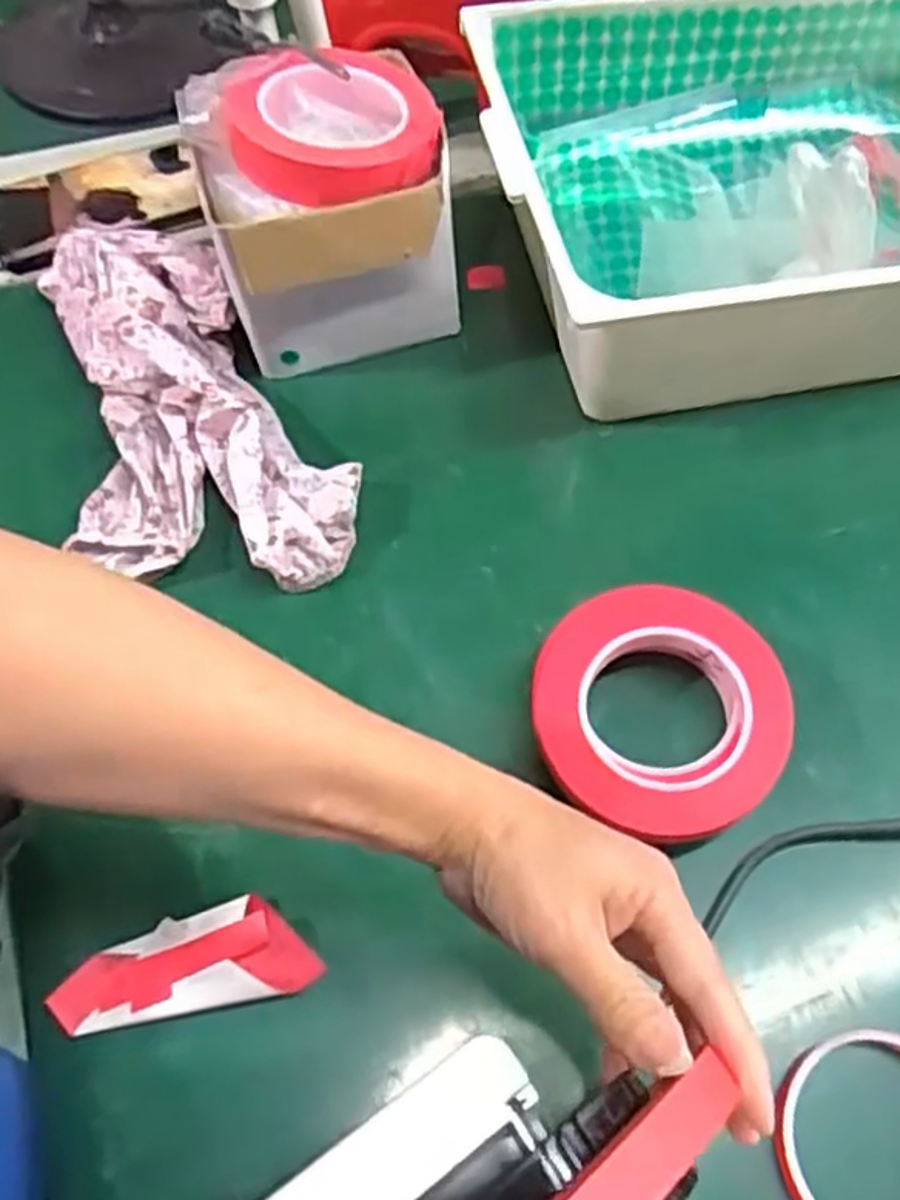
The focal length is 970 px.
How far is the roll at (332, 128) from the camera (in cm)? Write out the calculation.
Opposite edges: (221, 125), (443, 126)
True size ≈ 12.5 cm
Apparent size = √((443 − 221)² + (126 − 125)²) = 222 px
Depth = focal length × true size ÷ apparent size = 970 × 12.5 ÷ 222 = 54.6 cm
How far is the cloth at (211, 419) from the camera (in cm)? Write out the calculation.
Opposite edges: (137, 225), (137, 577)
True size ≈ 20.4 cm
Apparent size = 577 − 225 = 352 px
Depth = focal length × true size ÷ apparent size = 970 × 20.4 ÷ 352 = 56.2 cm
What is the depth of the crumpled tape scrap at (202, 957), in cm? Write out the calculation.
Opposite edges: (45, 1008), (317, 954)
True size ≈ 12.2 cm
Apparent size = √((317 − 45)² + (1008 − 954)²) = 277 px
Depth = focal length × true size ÷ apparent size = 970 × 12.2 ÷ 277 = 42.7 cm
